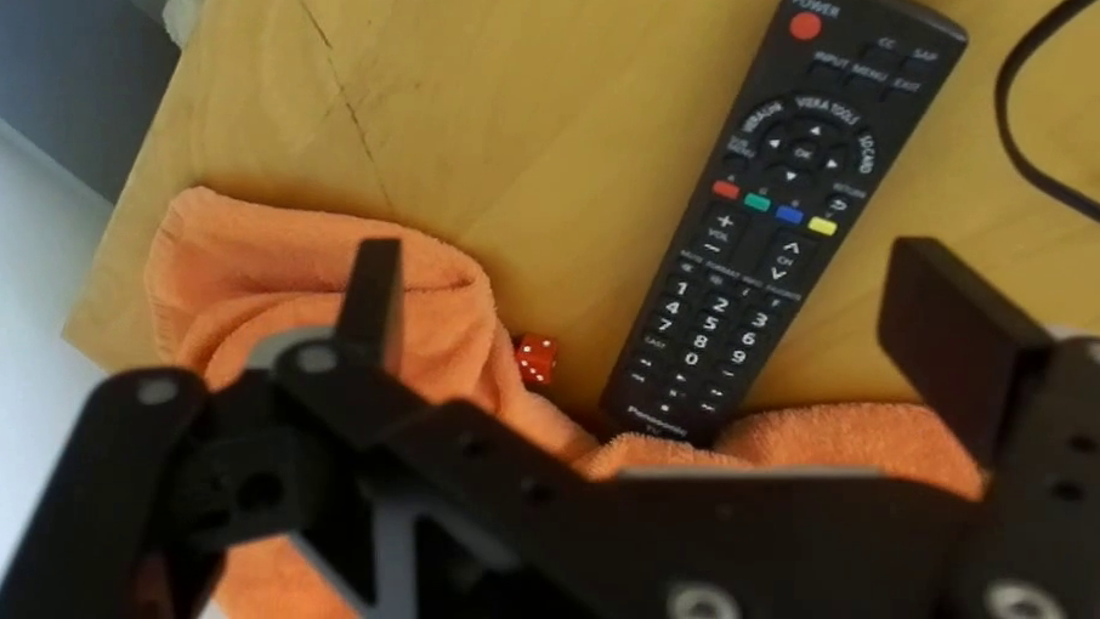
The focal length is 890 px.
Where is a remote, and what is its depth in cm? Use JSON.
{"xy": [858, 52], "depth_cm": 25.1}
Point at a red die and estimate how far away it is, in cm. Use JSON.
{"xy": [536, 347], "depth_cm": 39.7}
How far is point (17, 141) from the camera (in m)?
0.591
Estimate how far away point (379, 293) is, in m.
0.135
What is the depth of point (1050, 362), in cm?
11.6
